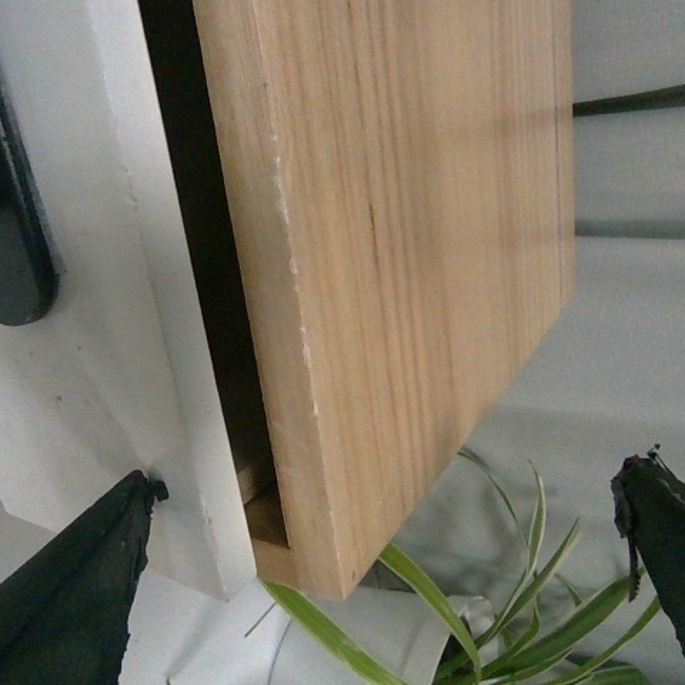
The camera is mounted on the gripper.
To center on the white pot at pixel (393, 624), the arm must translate right.
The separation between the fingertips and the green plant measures 42.1 centimetres.
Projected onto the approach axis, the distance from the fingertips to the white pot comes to 18.2 centimetres.
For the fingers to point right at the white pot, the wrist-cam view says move down.
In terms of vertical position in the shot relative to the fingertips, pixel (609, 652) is further down.
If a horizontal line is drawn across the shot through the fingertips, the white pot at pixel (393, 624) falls below it.
